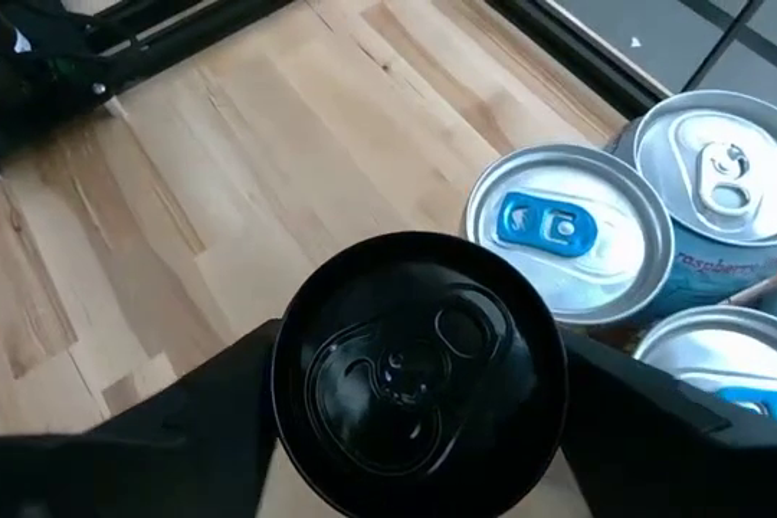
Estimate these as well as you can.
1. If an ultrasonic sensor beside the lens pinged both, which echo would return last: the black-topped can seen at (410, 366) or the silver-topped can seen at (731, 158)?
The silver-topped can
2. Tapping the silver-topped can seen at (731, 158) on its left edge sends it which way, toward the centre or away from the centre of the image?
Away from the centre
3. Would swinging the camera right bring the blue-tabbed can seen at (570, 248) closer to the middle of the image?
Yes
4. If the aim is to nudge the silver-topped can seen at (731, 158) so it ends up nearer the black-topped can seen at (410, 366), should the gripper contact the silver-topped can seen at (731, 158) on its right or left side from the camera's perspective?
Right
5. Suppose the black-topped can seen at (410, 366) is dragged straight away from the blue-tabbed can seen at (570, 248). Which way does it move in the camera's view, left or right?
Left
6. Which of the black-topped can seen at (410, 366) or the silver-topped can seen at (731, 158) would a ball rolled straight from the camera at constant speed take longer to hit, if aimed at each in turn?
The silver-topped can
